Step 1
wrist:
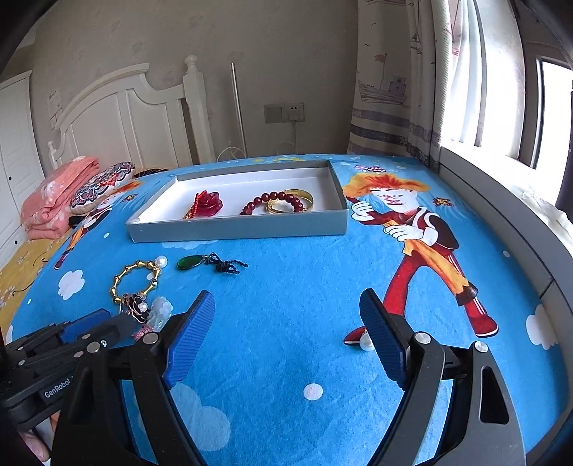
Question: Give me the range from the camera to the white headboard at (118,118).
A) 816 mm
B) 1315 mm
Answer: A

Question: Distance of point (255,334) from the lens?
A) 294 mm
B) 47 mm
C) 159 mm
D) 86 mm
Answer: C

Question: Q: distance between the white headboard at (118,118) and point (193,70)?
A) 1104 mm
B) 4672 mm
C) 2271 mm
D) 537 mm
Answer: D

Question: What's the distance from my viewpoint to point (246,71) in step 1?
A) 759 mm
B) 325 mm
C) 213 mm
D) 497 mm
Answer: A

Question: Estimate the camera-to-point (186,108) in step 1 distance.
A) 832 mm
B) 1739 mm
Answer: A

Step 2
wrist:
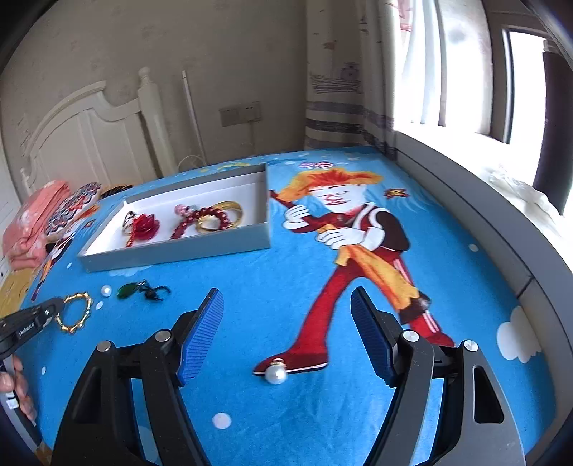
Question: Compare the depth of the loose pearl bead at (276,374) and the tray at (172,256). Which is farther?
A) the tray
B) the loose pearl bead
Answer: A

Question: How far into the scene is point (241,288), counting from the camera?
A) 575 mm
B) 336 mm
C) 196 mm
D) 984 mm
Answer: C

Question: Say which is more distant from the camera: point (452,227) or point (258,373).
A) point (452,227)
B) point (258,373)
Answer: A

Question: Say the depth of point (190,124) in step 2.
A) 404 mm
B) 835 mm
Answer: B

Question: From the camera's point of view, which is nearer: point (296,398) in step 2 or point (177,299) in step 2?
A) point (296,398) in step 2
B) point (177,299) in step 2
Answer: A

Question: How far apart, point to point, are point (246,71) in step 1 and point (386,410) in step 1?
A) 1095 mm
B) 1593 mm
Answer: A

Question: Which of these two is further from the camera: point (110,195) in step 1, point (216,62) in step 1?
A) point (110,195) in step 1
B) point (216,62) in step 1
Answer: B

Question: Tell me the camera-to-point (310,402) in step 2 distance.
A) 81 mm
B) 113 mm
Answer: B

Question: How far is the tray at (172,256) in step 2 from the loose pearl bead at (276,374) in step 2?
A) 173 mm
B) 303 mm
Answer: A

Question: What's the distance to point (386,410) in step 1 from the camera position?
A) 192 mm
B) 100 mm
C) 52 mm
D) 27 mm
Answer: B

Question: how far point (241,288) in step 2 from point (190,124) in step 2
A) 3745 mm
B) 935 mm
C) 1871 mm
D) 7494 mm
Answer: B

